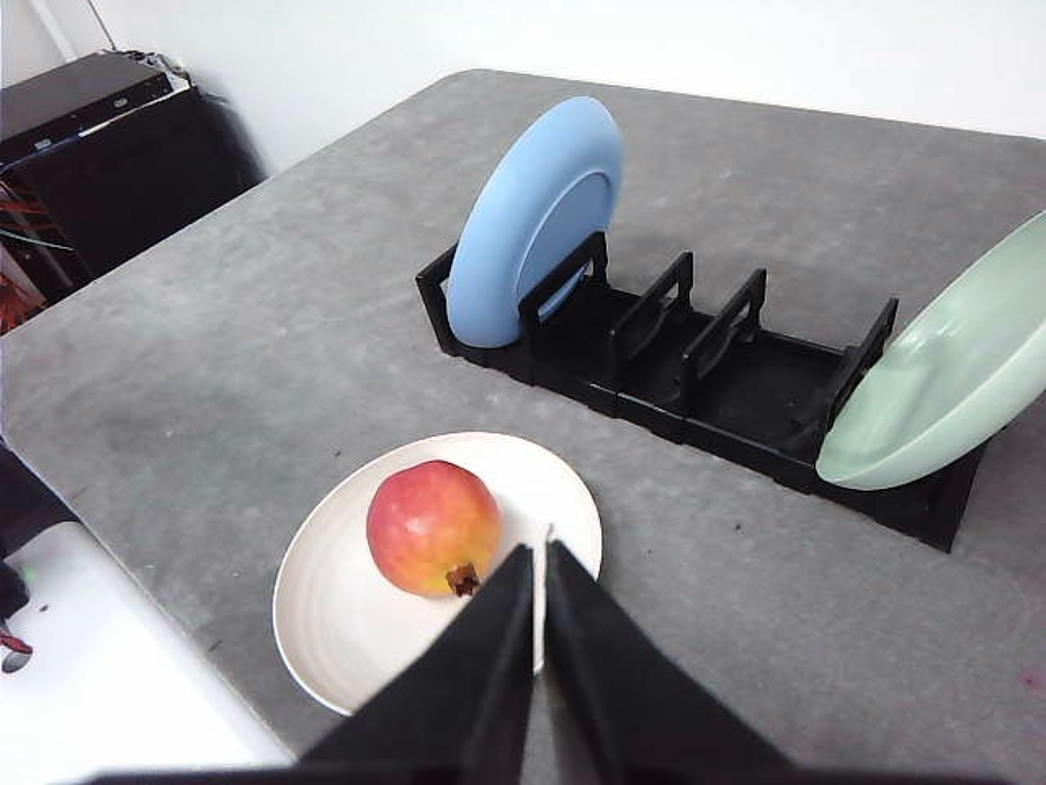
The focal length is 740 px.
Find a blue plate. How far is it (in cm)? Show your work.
Position in the image: (549, 195)
Endpoints: (449, 322), (612, 122)
Apparent size = sqrt((612 - 449)^2 + (322 - 122)^2) = 258 px
Physical size ≈ 17.8 cm
Distance from the camera = focal length * physical size / apparent size = 740 * 17.8 / 258 = 51.1 cm
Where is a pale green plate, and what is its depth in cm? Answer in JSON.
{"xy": [986, 326], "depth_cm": 43.3}
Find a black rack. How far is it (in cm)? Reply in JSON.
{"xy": [724, 385], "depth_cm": 52.9}
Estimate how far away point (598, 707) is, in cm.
7.5
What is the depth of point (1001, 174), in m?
0.66
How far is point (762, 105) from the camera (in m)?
0.84
